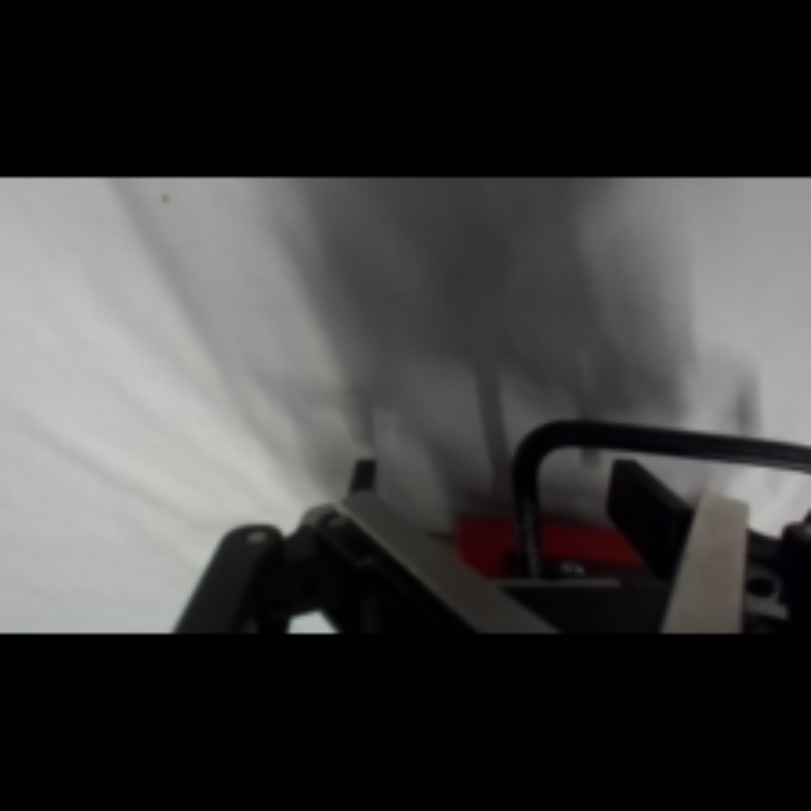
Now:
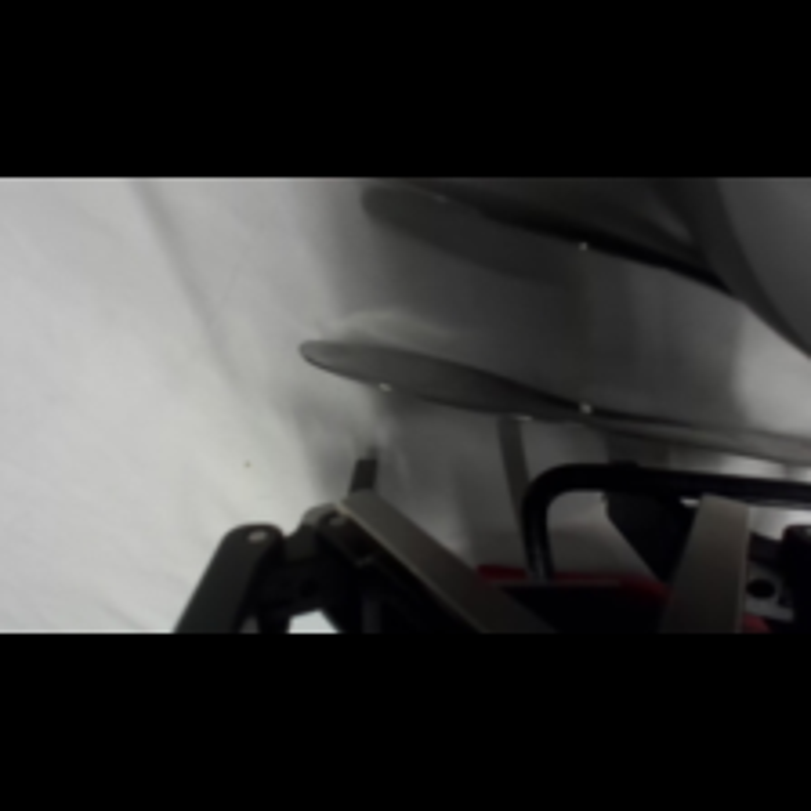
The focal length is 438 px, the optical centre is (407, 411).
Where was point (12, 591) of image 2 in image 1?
out of view
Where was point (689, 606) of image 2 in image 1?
on the gripper
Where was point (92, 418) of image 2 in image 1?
out of view
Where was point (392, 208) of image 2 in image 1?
out of view
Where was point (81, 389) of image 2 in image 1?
out of view
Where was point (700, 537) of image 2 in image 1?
on the gripper
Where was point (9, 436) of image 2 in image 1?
out of view
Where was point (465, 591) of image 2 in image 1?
on the gripper
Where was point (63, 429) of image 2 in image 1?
out of view
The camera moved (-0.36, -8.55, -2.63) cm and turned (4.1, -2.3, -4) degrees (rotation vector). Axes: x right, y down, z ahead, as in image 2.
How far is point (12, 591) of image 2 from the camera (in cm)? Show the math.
Same point in image 1: out of view, so can't triangulate
Depth by eye ~ 21.1 cm
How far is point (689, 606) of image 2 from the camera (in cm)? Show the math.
Same point in image 1: it moves with the camera, so can't triangulate
Depth by eye ~ 7.2 cm
